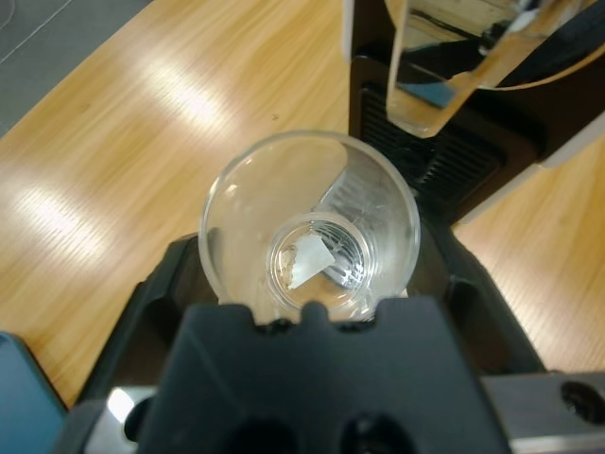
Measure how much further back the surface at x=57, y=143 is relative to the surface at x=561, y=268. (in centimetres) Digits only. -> 6.8
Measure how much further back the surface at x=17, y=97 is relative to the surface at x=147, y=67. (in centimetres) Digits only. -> 105.6
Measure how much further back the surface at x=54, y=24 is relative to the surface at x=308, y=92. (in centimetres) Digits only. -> 120.9
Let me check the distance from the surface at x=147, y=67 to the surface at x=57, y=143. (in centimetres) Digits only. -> 11.9
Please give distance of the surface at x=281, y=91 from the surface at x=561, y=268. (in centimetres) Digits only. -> 27.7
